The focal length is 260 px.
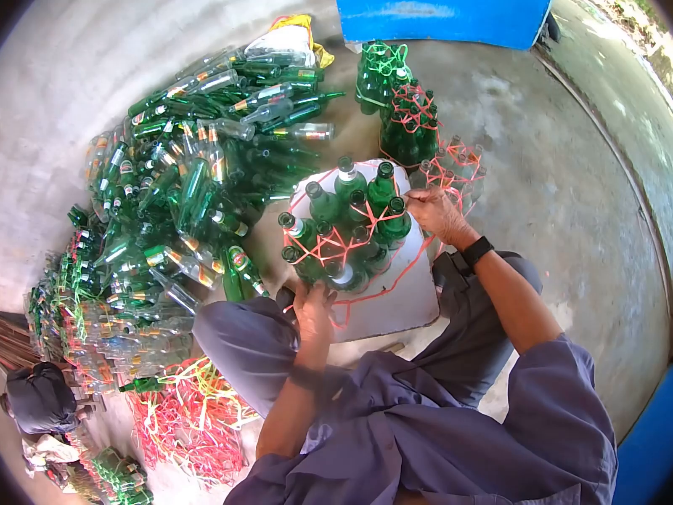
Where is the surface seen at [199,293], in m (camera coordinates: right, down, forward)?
(-0.557, 0.165, 0.942)

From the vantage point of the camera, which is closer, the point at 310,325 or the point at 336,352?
the point at 310,325

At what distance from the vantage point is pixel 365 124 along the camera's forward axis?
1.002 m

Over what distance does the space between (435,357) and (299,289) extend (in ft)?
0.972

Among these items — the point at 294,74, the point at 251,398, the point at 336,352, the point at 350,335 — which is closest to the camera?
the point at 251,398

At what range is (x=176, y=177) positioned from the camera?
33.62 inches

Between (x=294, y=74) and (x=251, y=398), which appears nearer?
(x=251, y=398)

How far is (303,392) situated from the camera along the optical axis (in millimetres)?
387

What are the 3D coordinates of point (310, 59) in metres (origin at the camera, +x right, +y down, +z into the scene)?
(-0.122, -0.889, 0.950)

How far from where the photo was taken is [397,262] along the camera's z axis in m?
0.641

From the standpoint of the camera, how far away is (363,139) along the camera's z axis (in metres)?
0.965

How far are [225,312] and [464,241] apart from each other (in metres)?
0.433

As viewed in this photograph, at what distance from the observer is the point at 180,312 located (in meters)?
0.914

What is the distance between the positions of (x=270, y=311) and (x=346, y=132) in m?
0.748

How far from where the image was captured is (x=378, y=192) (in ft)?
1.570

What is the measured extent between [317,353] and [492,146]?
3.271 ft

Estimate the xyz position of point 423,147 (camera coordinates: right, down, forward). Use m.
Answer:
(0.276, -0.336, 0.750)

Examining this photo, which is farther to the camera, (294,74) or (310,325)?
(294,74)

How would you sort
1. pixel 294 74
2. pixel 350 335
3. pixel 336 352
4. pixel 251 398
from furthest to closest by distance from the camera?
pixel 294 74
pixel 336 352
pixel 350 335
pixel 251 398

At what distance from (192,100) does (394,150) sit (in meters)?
0.896

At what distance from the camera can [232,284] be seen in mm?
874

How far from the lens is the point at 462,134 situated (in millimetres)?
888

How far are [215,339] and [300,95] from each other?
41.44 inches
